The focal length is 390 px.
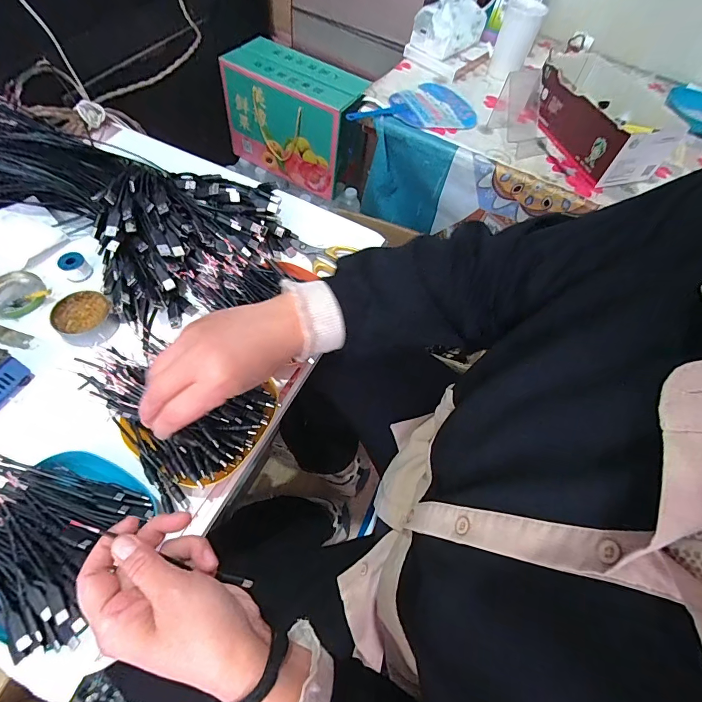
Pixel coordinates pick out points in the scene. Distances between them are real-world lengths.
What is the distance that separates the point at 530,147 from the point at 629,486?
2.281ft

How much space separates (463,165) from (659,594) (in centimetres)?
69.2

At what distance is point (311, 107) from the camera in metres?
0.852

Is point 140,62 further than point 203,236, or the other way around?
point 140,62

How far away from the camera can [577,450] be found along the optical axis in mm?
220

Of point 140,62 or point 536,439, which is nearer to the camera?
point 536,439

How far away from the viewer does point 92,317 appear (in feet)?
1.527

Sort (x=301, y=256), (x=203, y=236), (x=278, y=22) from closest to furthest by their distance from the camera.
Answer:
1. (x=203, y=236)
2. (x=301, y=256)
3. (x=278, y=22)

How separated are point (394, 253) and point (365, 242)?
0.845 ft

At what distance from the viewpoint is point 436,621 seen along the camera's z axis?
0.252 meters

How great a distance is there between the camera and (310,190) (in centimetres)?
104.9

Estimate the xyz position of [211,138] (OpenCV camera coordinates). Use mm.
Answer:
(-366, -557, 1020)

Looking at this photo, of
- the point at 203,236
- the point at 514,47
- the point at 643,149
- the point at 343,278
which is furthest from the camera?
the point at 514,47

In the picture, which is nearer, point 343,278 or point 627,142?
point 343,278

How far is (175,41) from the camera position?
73.2 cm

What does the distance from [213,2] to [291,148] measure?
301mm

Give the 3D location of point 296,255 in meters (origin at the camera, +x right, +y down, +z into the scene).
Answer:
(-0.078, -0.137, 0.560)

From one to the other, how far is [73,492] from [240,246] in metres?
0.320

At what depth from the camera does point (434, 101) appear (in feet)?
2.447

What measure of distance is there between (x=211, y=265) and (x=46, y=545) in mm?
311

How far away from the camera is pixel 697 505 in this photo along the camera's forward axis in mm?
151

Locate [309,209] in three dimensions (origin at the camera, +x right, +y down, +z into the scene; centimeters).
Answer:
(-6.6, -22.3, 61.4)

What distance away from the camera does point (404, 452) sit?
47.6 centimetres
